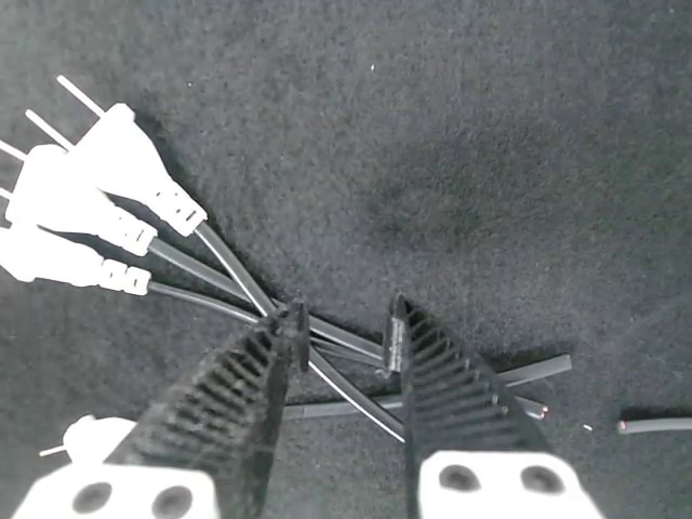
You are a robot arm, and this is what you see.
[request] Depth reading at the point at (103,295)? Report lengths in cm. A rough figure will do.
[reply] approximately 16 centimetres
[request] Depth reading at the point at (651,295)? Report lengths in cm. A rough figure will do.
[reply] approximately 15 centimetres
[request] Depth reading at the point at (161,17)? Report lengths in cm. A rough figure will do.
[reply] approximately 13 centimetres
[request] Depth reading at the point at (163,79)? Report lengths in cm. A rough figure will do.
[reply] approximately 14 centimetres
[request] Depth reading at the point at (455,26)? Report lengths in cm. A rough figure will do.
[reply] approximately 13 centimetres
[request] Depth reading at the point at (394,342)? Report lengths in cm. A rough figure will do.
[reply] approximately 12 centimetres
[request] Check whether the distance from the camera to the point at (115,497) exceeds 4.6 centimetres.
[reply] yes
